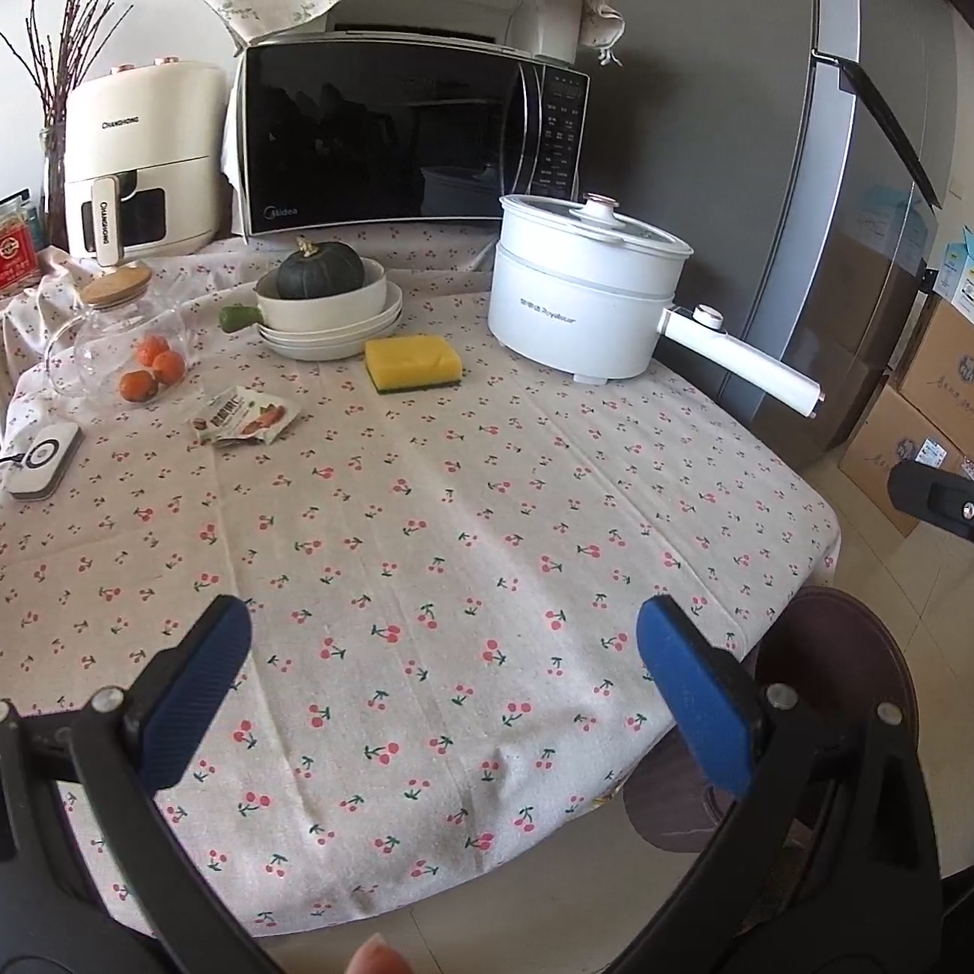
- What's the camera's distance to the small wrapper @ (239, 413), in metres?
- Approx. 0.391 m
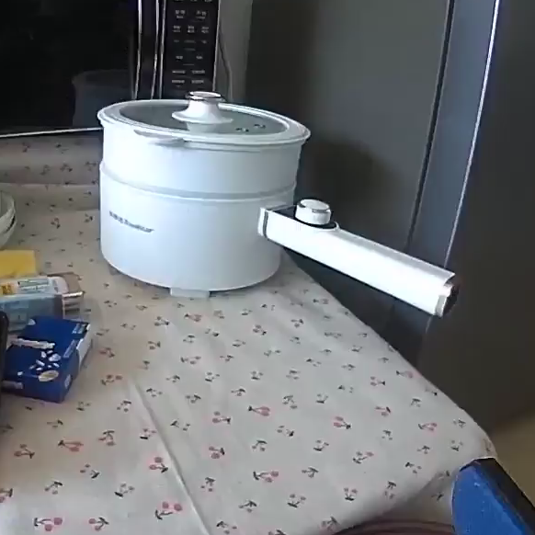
- What's the camera's distance to the white pot @ (187, 173), in metres?
- Approx. 0.534 m
